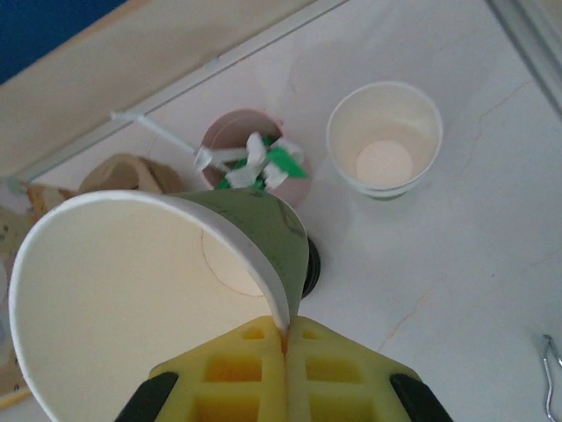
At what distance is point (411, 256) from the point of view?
384 mm

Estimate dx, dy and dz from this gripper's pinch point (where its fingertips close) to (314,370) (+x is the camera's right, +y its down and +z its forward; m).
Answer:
(0.006, 0.000, -0.022)

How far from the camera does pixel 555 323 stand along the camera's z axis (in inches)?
13.27

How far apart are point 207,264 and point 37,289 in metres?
0.089

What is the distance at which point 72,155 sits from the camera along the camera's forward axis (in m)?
0.564

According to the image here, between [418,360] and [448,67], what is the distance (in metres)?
0.333

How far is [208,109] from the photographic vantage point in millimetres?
490

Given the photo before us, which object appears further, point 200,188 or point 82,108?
point 82,108

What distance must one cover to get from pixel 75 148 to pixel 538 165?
64.8cm

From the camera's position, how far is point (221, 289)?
182 millimetres

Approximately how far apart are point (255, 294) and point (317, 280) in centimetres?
22.4

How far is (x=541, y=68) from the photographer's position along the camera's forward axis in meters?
0.386

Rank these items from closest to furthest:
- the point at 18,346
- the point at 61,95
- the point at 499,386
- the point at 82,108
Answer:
the point at 18,346 → the point at 499,386 → the point at 61,95 → the point at 82,108

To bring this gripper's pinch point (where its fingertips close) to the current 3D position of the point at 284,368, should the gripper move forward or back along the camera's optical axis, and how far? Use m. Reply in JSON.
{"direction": "back", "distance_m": 0.029}

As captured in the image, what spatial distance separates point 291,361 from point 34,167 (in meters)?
0.683

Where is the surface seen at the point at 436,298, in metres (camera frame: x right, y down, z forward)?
(0.170, 0.094, 0.371)

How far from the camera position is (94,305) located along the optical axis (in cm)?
12.6

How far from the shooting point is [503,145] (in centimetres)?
37.1

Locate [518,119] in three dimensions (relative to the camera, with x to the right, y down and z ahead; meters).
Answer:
(0.259, -0.100, 0.370)

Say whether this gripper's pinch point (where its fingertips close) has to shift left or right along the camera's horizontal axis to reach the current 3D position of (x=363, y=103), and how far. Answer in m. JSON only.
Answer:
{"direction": "right", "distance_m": 0.068}

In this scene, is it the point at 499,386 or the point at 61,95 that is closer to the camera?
the point at 499,386

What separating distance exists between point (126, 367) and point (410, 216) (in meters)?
0.337

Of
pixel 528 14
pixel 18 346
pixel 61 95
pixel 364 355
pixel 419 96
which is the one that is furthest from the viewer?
pixel 61 95

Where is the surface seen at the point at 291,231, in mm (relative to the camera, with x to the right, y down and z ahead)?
(5, 8, 136)

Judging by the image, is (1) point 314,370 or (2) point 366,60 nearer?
(1) point 314,370

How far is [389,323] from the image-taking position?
38.2 cm

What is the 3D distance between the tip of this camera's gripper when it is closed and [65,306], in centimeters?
7.7
